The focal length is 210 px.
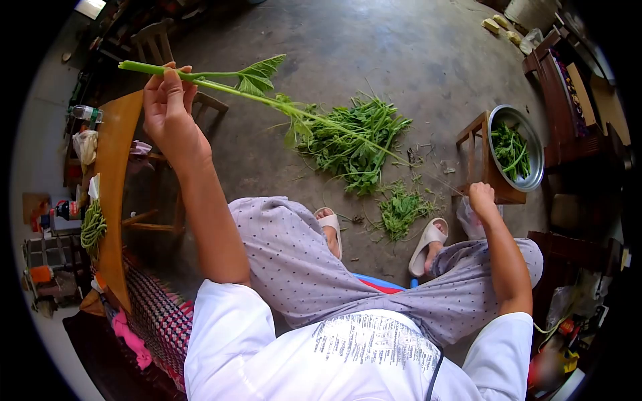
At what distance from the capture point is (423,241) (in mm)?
706

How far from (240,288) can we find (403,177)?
0.714 meters

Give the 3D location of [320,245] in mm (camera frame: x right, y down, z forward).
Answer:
(-7, 98, 449)

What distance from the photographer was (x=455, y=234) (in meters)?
0.721

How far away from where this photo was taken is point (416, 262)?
70.3 cm

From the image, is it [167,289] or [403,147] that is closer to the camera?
[403,147]

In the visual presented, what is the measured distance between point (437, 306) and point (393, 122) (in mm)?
666

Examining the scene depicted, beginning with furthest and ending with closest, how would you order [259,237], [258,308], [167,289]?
[167,289], [259,237], [258,308]

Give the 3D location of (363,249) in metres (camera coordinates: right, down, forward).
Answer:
(0.159, 0.190, 0.791)

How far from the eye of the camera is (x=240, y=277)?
1.001ft

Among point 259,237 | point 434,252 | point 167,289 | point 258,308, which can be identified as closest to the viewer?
point 258,308

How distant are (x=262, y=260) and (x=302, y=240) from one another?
0.095m

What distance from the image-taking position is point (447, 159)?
740mm

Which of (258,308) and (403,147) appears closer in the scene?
(258,308)

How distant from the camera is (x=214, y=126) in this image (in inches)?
37.70

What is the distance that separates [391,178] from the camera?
0.800m

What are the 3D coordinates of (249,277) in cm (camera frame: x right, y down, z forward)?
(-13.4, 14.0, 34.0)

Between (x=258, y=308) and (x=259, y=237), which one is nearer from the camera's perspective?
(x=258, y=308)

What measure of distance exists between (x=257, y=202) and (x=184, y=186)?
183 mm

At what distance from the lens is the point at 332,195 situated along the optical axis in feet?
2.721

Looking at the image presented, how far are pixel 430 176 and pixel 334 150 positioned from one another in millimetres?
404

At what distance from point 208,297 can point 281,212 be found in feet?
0.720

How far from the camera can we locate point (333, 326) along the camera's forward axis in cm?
25.4
